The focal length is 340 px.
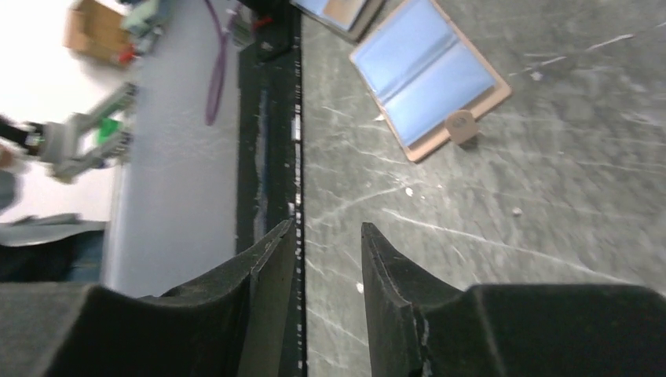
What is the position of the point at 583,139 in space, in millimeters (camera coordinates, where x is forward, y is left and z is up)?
(248, -180, 35)

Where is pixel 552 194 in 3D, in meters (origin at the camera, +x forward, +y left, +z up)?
(0.254, -0.160, -0.006)

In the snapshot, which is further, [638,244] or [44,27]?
[44,27]

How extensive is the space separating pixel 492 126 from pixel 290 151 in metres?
0.241

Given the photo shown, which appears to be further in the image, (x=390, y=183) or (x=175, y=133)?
(x=175, y=133)

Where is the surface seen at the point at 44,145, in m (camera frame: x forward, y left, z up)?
(0.865, 0.757, 0.106)

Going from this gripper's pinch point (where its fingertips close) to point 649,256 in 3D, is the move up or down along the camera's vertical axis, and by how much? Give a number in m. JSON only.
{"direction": "down", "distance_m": 0.026}

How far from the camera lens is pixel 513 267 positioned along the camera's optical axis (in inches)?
10.29

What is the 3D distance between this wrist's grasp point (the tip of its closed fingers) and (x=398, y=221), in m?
0.189

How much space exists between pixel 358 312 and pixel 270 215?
0.555 ft

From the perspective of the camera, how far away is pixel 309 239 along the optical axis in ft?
1.281

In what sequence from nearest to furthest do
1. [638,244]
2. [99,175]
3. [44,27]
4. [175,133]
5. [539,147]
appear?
[638,244] → [539,147] → [175,133] → [99,175] → [44,27]

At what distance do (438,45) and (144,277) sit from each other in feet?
1.984

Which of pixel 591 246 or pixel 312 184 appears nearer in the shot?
pixel 591 246

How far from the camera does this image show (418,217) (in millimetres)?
315

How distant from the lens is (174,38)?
701mm

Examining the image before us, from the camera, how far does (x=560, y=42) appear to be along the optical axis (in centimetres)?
26.9

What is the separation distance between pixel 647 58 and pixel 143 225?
0.732 metres

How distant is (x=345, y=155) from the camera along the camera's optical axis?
0.379m

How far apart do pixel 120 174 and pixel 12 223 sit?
487mm

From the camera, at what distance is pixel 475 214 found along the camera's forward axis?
28.5 centimetres

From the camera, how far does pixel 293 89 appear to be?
449mm

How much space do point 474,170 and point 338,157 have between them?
0.494ft

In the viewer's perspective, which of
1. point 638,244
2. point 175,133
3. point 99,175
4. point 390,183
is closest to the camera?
point 638,244

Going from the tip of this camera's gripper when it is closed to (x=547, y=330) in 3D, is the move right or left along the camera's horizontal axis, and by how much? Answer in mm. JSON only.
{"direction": "right", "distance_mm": 24}

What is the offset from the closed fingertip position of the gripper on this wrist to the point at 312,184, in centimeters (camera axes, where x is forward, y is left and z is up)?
(25.2, 2.6, 2.1)

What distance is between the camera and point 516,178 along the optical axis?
27.1 centimetres
